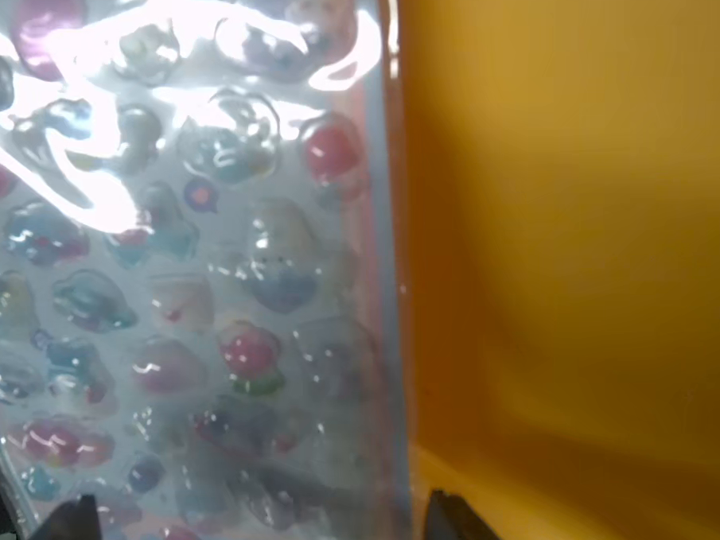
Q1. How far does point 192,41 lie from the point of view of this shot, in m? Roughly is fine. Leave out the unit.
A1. 0.06

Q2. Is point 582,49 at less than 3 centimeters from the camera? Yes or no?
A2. no

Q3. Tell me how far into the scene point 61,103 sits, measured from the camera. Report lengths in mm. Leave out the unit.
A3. 69

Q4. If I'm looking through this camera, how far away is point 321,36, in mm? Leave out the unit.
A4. 63

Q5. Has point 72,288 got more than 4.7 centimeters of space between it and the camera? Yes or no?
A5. yes

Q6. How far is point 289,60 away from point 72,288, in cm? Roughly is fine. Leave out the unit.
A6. 5

